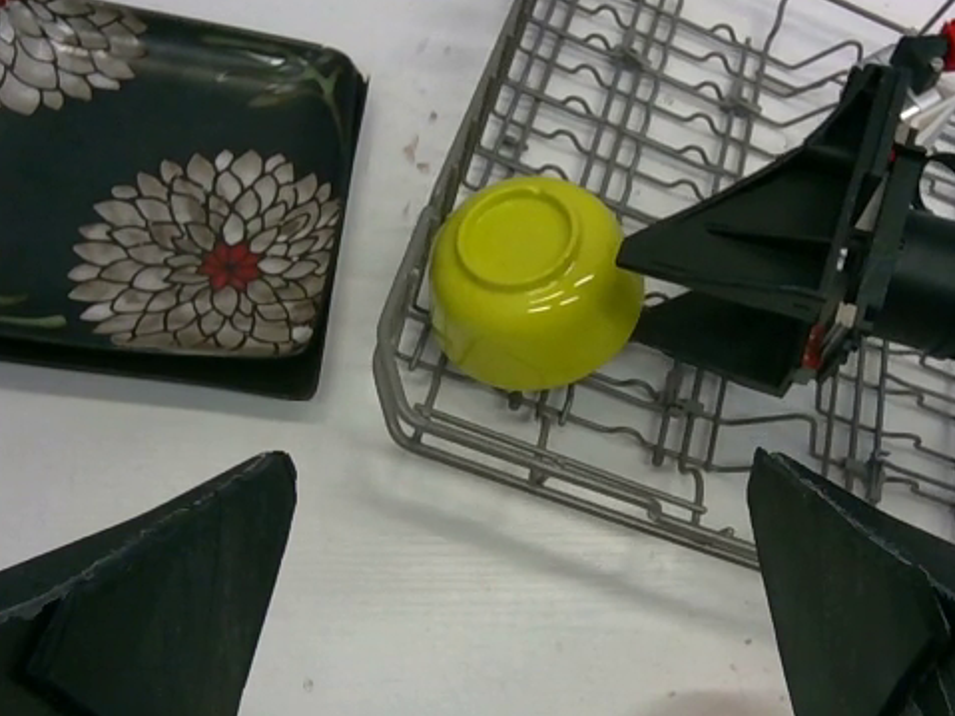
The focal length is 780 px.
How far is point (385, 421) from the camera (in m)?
0.395
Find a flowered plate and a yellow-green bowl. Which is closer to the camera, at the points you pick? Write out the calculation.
Flowered plate: at (130, 174), depth ~ 39.5 cm
Yellow-green bowl: at (533, 300), depth ~ 35.0 cm
Depths: 35.0 < 39.5
Answer: yellow-green bowl
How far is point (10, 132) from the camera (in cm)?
38.2
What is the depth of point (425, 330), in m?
0.419
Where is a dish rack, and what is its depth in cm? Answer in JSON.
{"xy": [638, 98], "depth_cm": 51.4}
